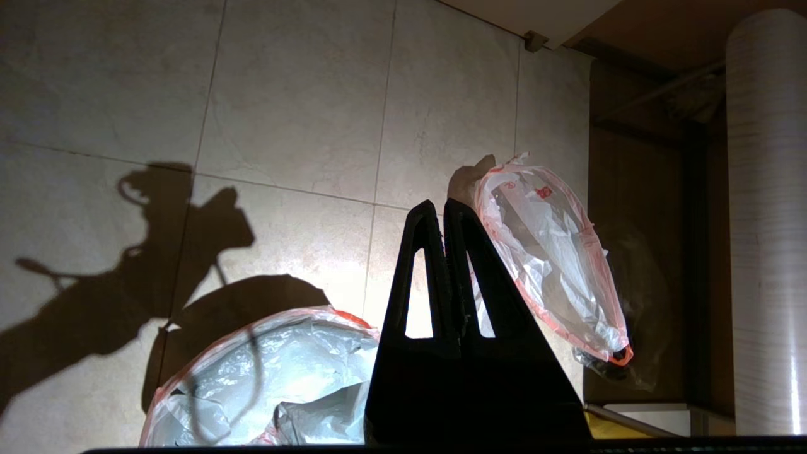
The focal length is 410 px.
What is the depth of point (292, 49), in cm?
77.1
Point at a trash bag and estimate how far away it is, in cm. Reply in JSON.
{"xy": [265, 391], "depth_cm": 44.7}
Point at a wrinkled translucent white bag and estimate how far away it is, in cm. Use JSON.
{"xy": [528, 207], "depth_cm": 72.2}
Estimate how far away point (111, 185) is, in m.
0.628
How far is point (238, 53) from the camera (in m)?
0.733
